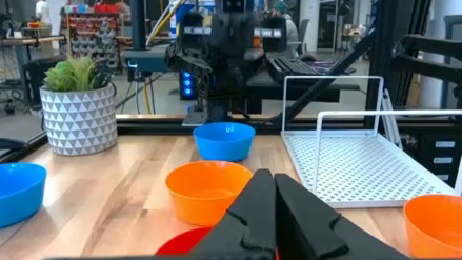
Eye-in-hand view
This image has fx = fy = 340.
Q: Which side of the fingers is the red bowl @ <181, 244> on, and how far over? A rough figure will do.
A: left by 74 millimetres
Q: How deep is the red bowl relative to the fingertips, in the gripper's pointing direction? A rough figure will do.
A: 176 millimetres
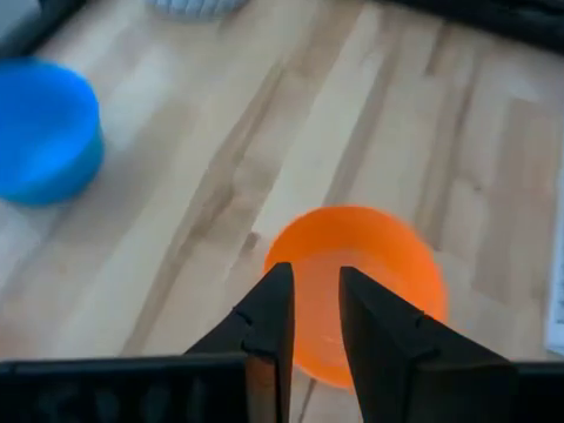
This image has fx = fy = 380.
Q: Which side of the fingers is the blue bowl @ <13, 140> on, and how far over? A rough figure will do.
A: left by 241 millimetres
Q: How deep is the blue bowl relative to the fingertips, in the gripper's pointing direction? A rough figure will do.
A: 223 millimetres
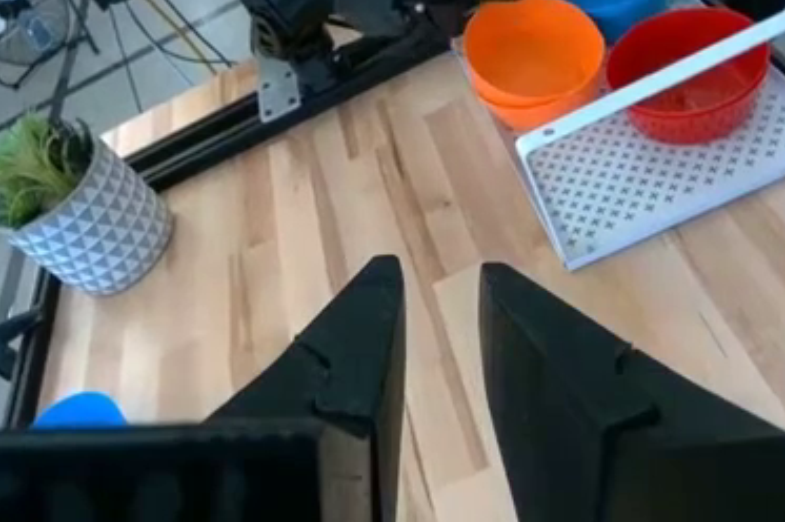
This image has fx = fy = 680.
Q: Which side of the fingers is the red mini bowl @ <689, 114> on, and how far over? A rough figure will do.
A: right by 210 millimetres
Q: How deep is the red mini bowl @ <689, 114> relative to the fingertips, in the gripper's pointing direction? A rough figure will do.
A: 383 millimetres
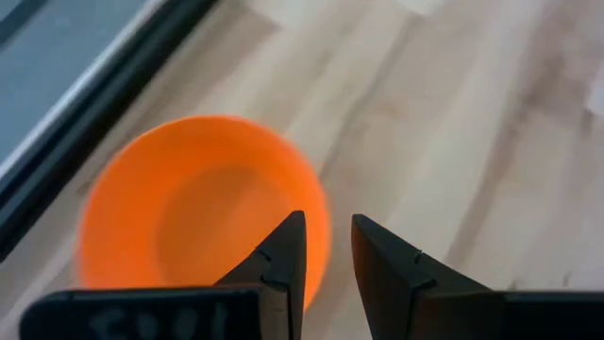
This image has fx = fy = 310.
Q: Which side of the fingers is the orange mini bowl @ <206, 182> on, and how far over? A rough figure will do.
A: left by 71 millimetres
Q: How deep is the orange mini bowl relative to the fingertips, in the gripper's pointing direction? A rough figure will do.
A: 79 millimetres
